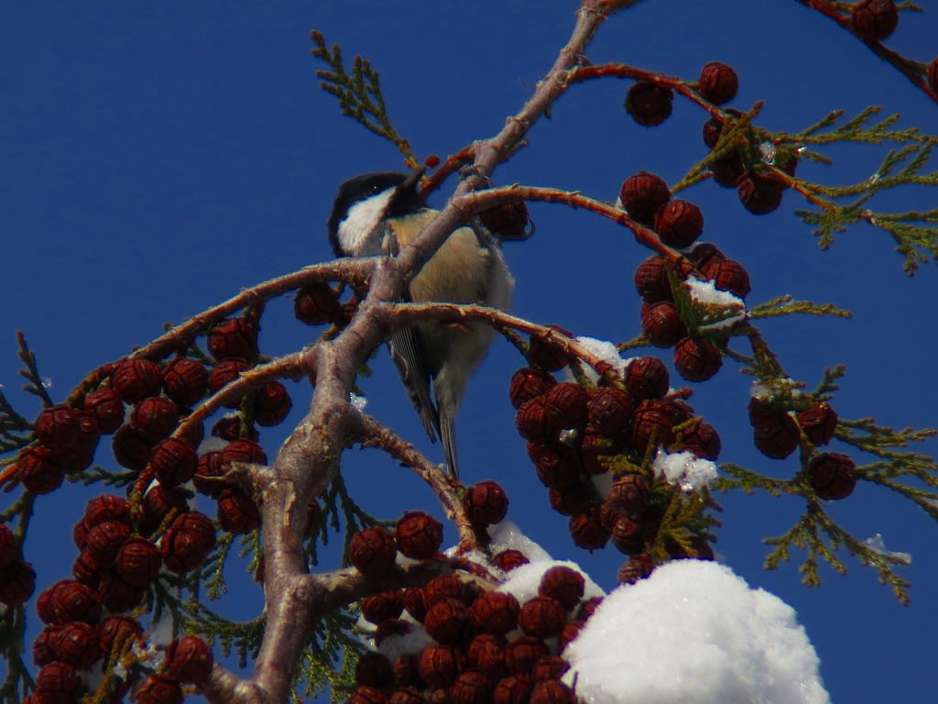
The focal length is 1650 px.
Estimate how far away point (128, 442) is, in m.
0.297
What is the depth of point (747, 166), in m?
0.303
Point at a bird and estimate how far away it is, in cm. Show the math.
Position in the image: (437, 280)
Endpoints: (384, 170), (457, 478)
Apparent size = sqrt((457 - 384)**2 + (478 - 170)**2) = 317 px
True size ~ 9.0 cm
Depth = focal length * true size / apparent size = 1650 * 9.0 / 317 = 46.8 cm
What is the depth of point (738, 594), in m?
0.259
